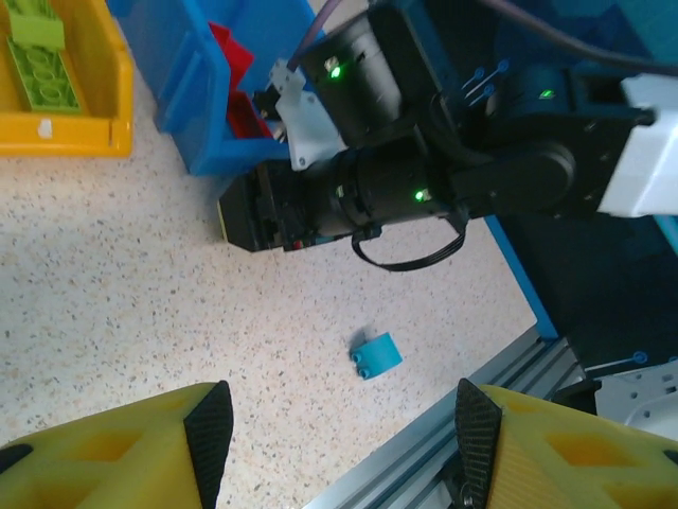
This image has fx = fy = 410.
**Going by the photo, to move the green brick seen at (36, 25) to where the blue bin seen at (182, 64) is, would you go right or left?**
right

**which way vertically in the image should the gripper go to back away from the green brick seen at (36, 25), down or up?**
down

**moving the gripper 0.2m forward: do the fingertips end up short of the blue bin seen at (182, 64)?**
yes

